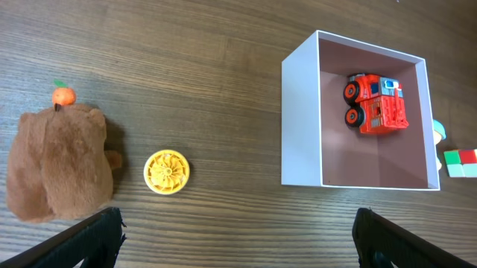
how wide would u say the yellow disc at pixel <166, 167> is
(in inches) 2.0
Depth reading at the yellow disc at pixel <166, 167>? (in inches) 10.8
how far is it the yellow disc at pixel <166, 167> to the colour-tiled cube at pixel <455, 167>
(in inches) 20.4
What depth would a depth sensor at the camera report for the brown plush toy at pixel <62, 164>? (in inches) 7.8
